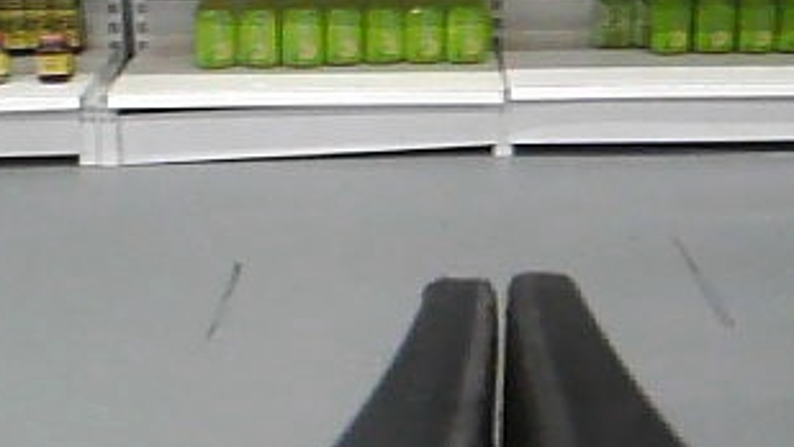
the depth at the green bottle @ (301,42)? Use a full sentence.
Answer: The camera's distance to the green bottle @ (301,42) comes out to 115.2 inches.
